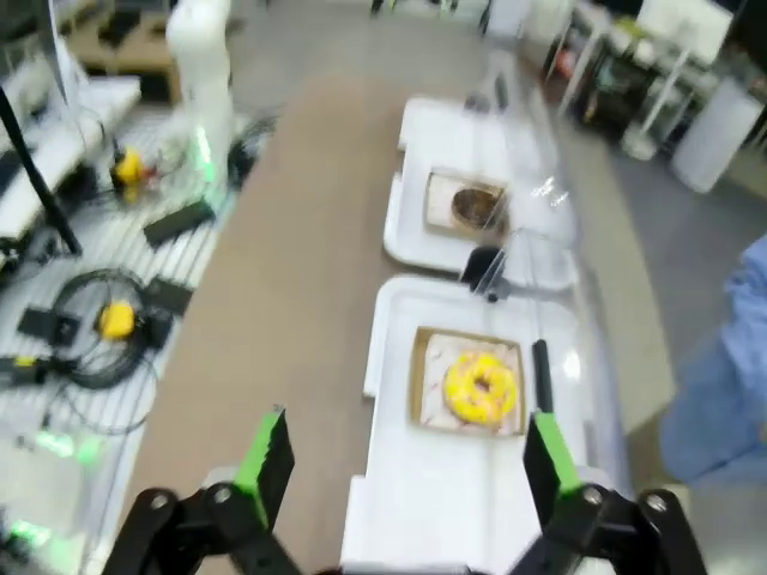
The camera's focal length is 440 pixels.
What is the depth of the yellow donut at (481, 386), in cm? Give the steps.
Actual size ≈ 9.3 cm
Edge pixels: (451, 366), (509, 413)
Size in the image = √((509 − 451)² + (413 − 366)²) = 75 px
Distance from the camera = focal length × actual size ÷ size in the image = 440 × 9.3 ÷ 75 = 54.6 cm
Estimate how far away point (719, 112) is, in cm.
212.4
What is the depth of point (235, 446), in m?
0.470
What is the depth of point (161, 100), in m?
2.152
